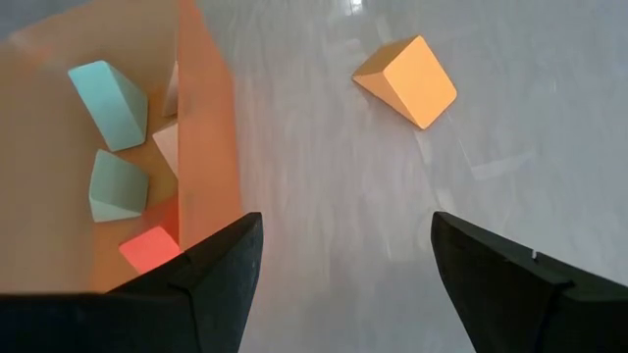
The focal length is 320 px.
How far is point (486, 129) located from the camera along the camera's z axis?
0.173 m

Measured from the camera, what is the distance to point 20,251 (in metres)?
0.173

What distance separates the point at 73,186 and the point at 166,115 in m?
0.077

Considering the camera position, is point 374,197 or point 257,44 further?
point 257,44

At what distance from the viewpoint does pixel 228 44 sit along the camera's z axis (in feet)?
0.796

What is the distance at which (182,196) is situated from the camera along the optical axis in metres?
0.122

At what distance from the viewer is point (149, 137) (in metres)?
0.228

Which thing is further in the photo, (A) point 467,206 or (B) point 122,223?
(B) point 122,223

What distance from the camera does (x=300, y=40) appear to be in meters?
0.226

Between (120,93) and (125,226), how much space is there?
0.290ft

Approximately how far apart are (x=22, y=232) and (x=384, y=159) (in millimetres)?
205

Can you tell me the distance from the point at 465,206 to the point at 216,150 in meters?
0.132

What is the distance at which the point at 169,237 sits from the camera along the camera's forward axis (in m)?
0.168

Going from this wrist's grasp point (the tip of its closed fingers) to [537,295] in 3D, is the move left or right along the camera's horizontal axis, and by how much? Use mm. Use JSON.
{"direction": "right", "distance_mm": 33}

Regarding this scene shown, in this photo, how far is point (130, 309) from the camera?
43 millimetres

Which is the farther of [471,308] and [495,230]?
[495,230]

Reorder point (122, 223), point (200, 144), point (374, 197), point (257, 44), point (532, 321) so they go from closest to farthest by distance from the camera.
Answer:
point (532, 321) < point (200, 144) < point (374, 197) < point (122, 223) < point (257, 44)

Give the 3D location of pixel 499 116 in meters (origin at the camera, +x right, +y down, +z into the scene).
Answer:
(0.102, -0.034, 0.173)

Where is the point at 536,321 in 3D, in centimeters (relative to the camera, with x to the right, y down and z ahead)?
(4.4, 2.8, 6.2)

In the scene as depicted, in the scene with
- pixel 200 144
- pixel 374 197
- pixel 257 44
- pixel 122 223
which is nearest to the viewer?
pixel 200 144

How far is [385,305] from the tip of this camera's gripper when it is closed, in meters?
0.070

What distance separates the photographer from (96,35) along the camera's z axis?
197mm

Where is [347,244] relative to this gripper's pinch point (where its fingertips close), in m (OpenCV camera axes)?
(0.008, 0.017, 0.062)

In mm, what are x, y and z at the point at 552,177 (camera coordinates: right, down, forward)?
(119, 0, 157)

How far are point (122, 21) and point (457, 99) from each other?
0.204 meters

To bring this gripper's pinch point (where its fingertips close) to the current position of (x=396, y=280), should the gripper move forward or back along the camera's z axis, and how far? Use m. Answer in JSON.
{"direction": "forward", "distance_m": 0.050}

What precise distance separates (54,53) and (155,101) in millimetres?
63
